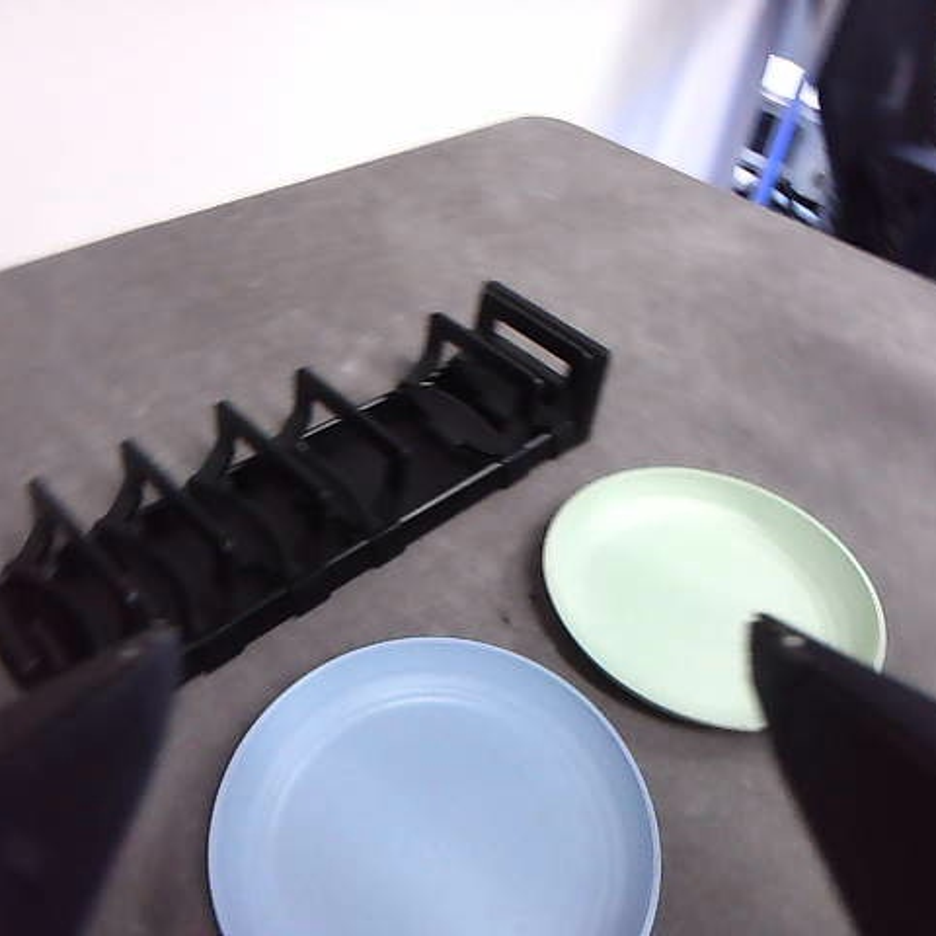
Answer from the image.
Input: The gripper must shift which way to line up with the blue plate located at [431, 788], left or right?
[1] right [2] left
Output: [2]
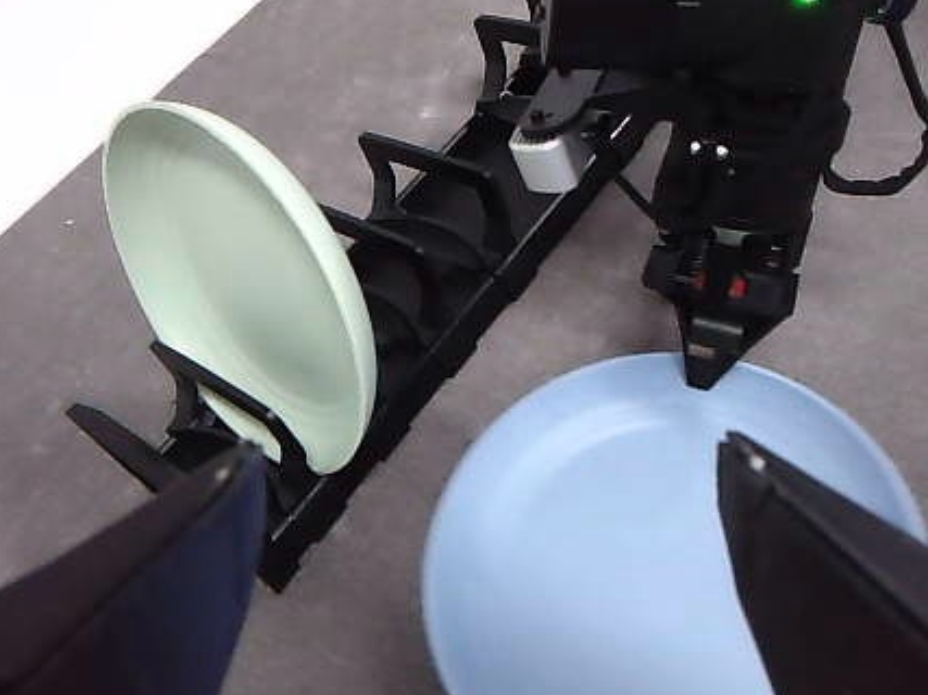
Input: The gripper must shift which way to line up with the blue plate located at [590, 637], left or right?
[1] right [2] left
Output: [1]
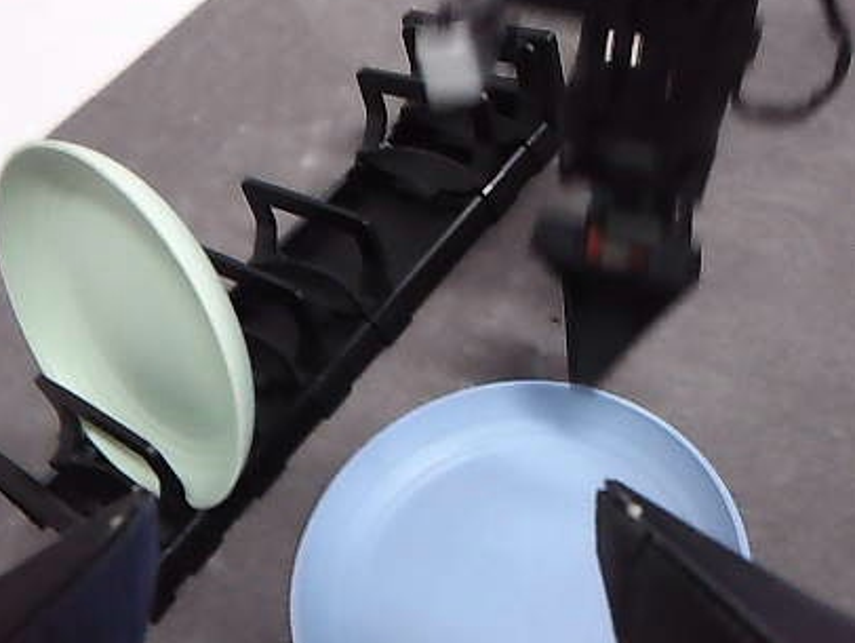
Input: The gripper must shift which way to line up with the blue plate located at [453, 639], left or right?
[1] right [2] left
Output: [1]
